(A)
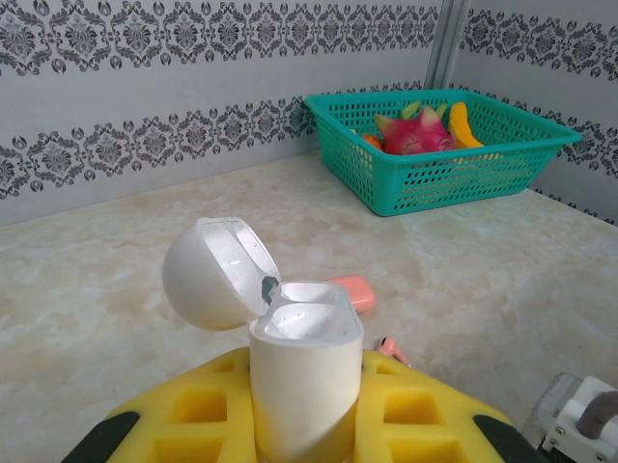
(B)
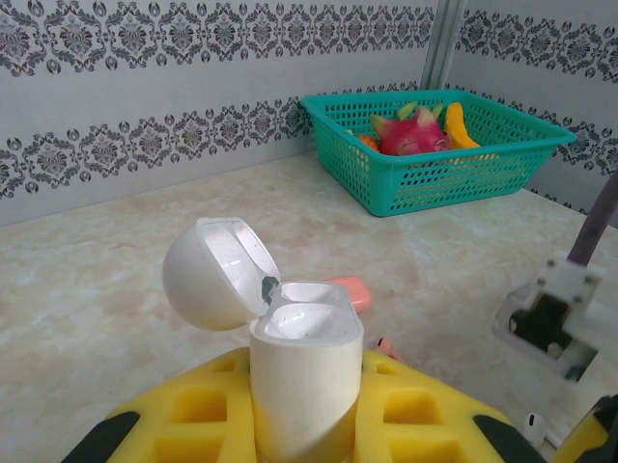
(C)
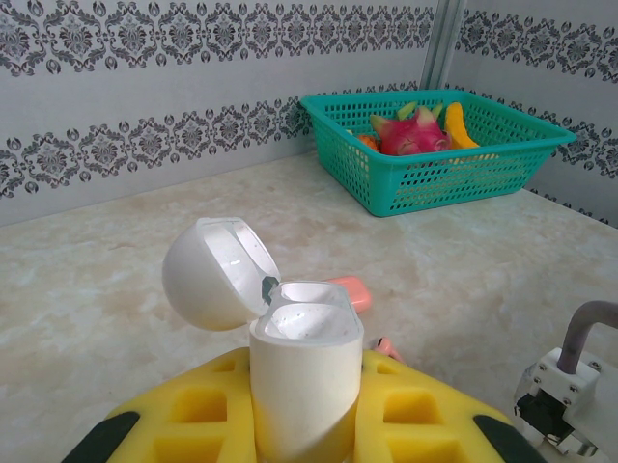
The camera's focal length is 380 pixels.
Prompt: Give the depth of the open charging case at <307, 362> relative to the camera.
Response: 6.3 cm

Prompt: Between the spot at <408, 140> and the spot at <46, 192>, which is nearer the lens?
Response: the spot at <46, 192>

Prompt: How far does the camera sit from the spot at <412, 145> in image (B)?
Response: 54.3 cm

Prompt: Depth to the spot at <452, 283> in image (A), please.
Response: 42.2 cm

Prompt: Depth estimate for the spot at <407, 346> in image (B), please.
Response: 34.8 cm

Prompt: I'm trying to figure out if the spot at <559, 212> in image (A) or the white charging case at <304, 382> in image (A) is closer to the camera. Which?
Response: the white charging case at <304, 382> in image (A)

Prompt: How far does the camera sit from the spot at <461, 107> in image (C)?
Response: 67.9 cm

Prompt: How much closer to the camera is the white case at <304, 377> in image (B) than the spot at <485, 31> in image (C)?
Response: 62.1 cm

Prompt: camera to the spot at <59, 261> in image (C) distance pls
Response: 41.2 cm

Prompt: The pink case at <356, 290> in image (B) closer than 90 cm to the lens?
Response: yes

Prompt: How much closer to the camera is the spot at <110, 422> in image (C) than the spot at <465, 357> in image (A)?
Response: 27.8 cm

